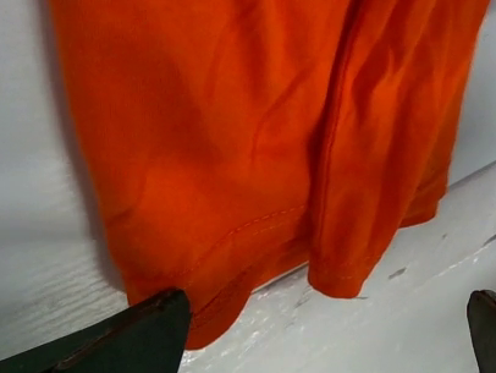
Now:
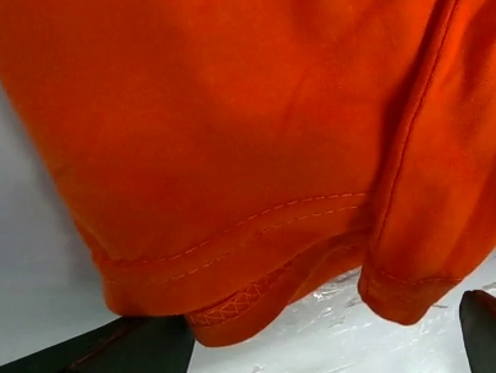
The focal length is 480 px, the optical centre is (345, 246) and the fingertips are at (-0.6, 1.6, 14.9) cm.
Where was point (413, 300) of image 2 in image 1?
[350, 278]
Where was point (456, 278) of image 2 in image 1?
[377, 258]
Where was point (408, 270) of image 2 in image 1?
[344, 255]
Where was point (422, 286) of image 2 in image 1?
[355, 267]
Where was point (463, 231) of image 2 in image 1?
[374, 221]
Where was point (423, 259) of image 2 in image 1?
[352, 246]
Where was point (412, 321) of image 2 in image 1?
[351, 296]
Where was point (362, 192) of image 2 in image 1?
[302, 205]
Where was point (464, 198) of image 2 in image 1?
[371, 197]
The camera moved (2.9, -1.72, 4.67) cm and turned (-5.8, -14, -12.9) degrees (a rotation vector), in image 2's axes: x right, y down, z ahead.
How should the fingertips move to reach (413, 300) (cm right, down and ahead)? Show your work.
Match in image 1: (350, 278)
Lens distortion: small
Without the rotation = (350, 278) rotated by (5.8, 14, 12.9) degrees = (467, 244)
Disparity in y = 244 - 300 = -56 px
Pixels from centre = 244 - 246 = -2 px
Depth = (focal length * move down - pixels from centre * move ahead) / disparity = (480 * (-1.72) - (-2) * 4.67) / (-56) = (-825.6 - (-9.34)) / (-56) = -816.26 / (-56) = 14.6 cm
Right of the camera = (x - centre x) * depth / focal length = (413 - 345) * 14.6 / 480 = 2.1 cm
Down from the camera = (y - centre y) * depth / focal length = (300 - 246) * 14.6 / 480 = 1.6 cm
From the fingertips = (right, down, depth) - fingertips = (2.1, 1.6, 14.6) - (-0.6, 1.6, 14.9) = (2.7, 0.0, -0.3) cm
Would the fingertips close on that exact spot? maybe
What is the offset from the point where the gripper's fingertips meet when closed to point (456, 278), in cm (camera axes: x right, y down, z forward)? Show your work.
Match in image 1: (377, 258)
Lens distortion: small
Without the rotation = (377, 258) rotated by (5.8, 14, 12.9) degrees = (500, 230)
Disparity in y = 230 - 278 = -48 px
Pixels from centre = 230 - 246 = -16 px
Depth = (focal length * move down - pixels from centre * move ahead) / disparity = (480 * (-1.72) - (-16) * 4.67) / (-48) = (-825.6 - (-74.72)) / (-48) = -750.88 / (-48) = 15.6 cm
Right of the camera = (x - centre x) * depth / focal length = (456 - 345) * 15.6 / 480 = 3.6 cm
Down from the camera = (y - centre y) * depth / focal length = (278 - 246) * 15.6 / 480 = 1.0 cm
From the fingertips = (right, down, depth) - fingertips = (3.6, 1.0, 15.6) - (-0.6, 1.6, 14.9) = (4.2, -0.6, 0.7) cm
Would the fingertips close on that exact spot? maybe
